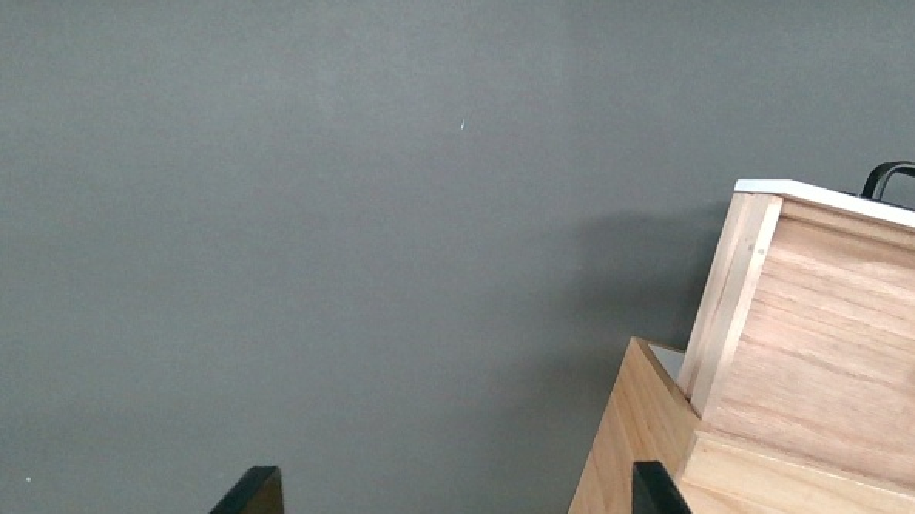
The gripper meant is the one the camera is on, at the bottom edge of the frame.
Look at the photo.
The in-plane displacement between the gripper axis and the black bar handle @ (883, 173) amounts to 26.8 centimetres to the right and 11.0 centimetres up.
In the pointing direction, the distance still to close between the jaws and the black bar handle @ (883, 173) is 24.5 centimetres.
